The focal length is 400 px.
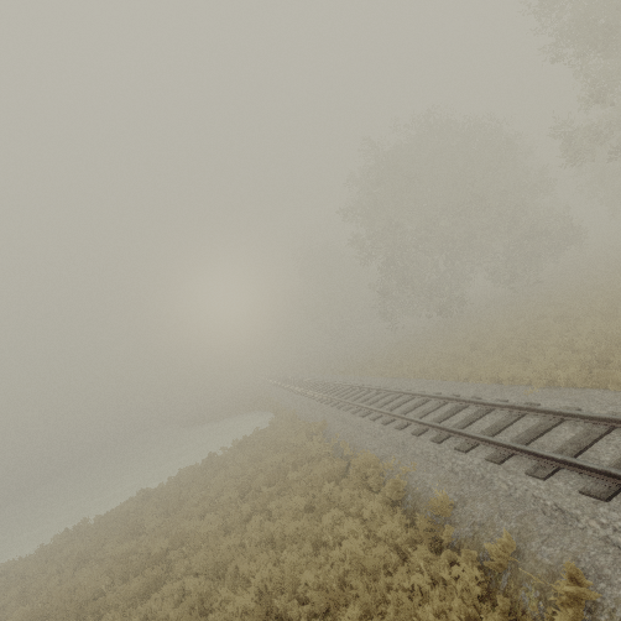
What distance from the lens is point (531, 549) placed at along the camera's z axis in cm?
607

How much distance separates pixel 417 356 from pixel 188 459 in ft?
63.4

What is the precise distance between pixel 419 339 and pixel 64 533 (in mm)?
26789

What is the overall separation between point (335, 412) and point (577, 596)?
595 inches

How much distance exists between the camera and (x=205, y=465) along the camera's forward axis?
72.5 ft

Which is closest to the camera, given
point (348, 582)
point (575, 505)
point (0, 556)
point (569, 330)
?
point (575, 505)

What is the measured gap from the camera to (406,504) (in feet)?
30.9

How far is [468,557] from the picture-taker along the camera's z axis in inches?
265

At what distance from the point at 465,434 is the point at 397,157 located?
1071 inches

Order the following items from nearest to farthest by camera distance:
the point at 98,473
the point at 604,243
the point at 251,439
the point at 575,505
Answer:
the point at 575,505 < the point at 251,439 < the point at 604,243 < the point at 98,473

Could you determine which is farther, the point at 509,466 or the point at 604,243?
the point at 604,243

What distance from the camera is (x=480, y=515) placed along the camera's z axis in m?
7.40

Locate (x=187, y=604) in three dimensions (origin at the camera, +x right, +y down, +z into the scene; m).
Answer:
(-2.64, 6.33, 9.19)

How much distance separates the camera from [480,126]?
31.0 meters

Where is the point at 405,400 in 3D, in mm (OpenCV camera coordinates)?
(3847, 3565, 16082)

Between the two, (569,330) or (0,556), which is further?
(0,556)

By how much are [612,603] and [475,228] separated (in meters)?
32.5

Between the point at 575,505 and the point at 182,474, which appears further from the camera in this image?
the point at 182,474

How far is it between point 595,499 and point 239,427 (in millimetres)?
31441
